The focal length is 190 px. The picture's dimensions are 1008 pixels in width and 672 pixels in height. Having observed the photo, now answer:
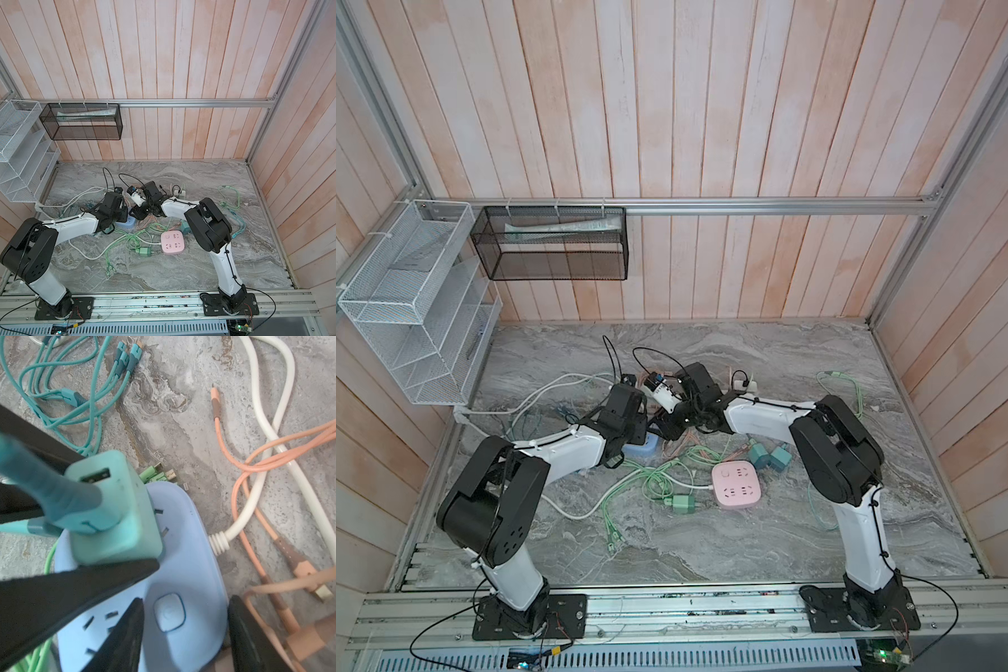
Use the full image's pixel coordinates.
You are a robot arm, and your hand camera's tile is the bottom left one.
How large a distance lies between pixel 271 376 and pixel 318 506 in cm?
11.5

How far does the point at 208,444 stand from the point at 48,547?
0.16 metres

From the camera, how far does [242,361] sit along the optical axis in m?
0.17

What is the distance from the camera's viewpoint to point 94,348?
24.6cm

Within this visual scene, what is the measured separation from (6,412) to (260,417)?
0.14m

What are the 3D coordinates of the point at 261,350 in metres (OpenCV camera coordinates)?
(0.088, -0.134, 0.165)

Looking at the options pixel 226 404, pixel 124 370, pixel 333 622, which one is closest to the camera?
pixel 333 622

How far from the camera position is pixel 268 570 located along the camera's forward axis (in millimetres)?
114

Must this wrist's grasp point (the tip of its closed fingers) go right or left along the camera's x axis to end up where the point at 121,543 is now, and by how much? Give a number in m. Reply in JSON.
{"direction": "left", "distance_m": 0.024}

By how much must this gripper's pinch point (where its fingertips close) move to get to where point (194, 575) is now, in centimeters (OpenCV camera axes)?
(0.6, -1.3, 0.4)

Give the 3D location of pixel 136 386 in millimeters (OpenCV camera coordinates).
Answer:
(-33, -117, 201)

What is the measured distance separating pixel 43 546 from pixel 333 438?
9.54 inches

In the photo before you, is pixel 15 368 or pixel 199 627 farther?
pixel 15 368

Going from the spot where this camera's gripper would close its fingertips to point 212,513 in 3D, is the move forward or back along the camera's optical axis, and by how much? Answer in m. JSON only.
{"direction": "forward", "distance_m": 0.041}

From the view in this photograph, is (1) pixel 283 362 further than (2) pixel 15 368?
No

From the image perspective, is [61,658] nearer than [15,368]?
Yes

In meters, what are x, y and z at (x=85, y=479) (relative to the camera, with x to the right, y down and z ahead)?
(-0.032, -0.009, 0.078)

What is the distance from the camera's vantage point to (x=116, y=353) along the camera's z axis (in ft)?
0.76

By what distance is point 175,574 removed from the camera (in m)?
0.10

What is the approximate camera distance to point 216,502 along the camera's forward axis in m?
0.14

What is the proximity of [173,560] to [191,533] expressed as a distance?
0.02 metres

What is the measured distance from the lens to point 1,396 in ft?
0.91

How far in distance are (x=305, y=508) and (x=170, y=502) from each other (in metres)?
0.09

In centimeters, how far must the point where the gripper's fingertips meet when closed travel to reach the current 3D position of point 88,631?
5.4

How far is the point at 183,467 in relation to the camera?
0.508 feet

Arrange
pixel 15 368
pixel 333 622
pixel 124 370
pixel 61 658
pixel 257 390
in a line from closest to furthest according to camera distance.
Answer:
pixel 333 622, pixel 61 658, pixel 257 390, pixel 124 370, pixel 15 368

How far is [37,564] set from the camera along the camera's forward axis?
172 mm
